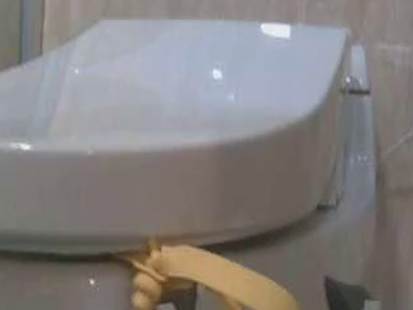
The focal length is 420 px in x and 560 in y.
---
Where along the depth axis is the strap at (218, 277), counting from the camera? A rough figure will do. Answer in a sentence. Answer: In this image, the depth of the strap at (218, 277) is roughly 0.21 m.
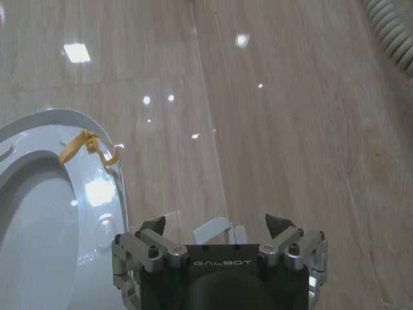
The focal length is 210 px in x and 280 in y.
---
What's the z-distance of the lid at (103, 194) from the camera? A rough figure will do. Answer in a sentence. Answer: The camera is separated from the lid at (103, 194) by 0.40 m.
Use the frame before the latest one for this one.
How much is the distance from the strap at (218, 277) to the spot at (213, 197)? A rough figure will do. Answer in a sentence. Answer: The real-world distance between the strap at (218, 277) and the spot at (213, 197) is approximately 0.05 m.
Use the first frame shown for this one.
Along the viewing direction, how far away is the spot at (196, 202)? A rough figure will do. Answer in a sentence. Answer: Relative to the camera, the spot at (196, 202) sits at a depth of 0.25 m.
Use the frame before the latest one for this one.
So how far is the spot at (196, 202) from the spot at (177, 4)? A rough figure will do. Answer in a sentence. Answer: The segment joining the spot at (196, 202) and the spot at (177, 4) has a length of 0.71 m.
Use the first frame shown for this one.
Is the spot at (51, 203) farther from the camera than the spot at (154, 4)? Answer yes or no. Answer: no
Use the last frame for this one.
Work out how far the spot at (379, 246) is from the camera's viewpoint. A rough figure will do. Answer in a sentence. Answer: By my estimate, the spot at (379, 246) is 0.23 m from the camera.
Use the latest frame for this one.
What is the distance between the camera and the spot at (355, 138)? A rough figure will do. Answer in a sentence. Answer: The camera sees the spot at (355, 138) at a depth of 0.25 m.
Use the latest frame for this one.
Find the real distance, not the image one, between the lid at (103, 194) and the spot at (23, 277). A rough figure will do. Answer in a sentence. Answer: The actual distance between the lid at (103, 194) and the spot at (23, 277) is close to 0.18 m.
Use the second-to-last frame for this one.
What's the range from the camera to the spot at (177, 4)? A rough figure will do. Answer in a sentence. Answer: The spot at (177, 4) has a depth from the camera of 0.91 m.
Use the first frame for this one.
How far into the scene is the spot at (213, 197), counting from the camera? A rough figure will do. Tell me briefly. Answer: The depth of the spot at (213, 197) is 0.26 m.
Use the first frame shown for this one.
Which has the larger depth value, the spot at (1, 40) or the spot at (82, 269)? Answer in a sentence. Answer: In terms of distance to the camera, between the spot at (1, 40) and the spot at (82, 269) the larger belongs to the spot at (1, 40).
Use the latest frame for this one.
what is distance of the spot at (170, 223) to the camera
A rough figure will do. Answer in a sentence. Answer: Looking through the camera, the spot at (170, 223) is about 0.73 m away.
